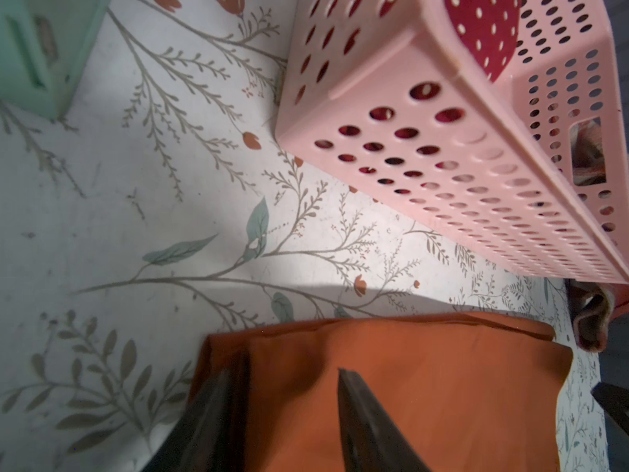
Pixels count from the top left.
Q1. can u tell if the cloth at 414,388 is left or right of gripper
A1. Right.

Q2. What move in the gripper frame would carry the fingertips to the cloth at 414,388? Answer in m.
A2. 0.086 meters right; 0.069 meters down; 0.047 meters forward.

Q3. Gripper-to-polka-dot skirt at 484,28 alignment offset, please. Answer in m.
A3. 0.081 meters right; 0.109 meters up.

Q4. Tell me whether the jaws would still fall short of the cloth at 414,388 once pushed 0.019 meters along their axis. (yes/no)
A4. Yes.

